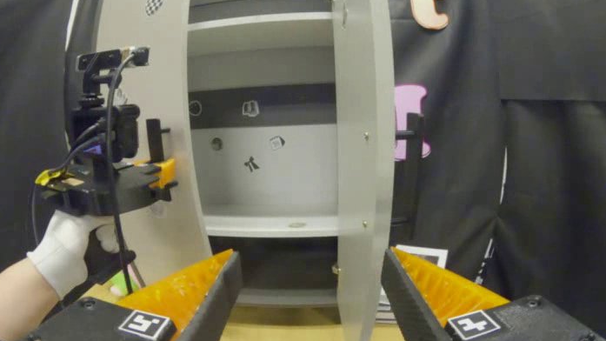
the spot at (177, 117) depth = 0.45 meters.
3D distance between the spot at (380, 15) and the cabinet at (263, 90) = 0.57 meters.
the spot at (254, 284) distance to camera = 0.76 meters.
